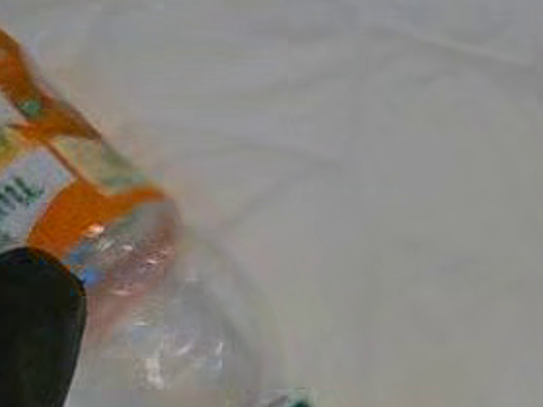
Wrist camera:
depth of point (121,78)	13.0 inches
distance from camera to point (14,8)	13.6 inches
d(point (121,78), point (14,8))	2.4 inches
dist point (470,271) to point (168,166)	4.8 inches
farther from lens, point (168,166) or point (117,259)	point (168,166)
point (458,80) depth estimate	14.6 inches
